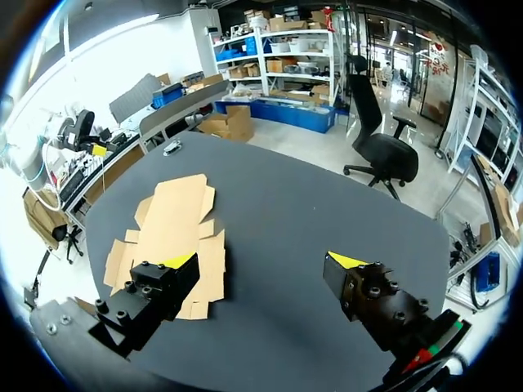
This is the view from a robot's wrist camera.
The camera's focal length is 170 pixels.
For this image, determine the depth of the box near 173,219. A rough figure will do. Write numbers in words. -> forty centimetres
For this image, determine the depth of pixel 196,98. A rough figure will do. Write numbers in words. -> one hundred seventy-eight centimetres
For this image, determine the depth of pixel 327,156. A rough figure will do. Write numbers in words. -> one hundred seventy-one centimetres
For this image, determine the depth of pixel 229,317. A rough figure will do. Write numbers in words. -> twenty-four centimetres
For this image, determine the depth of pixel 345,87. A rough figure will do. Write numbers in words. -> one hundred eighty-seven centimetres
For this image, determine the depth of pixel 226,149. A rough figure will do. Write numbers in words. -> fifty-nine centimetres
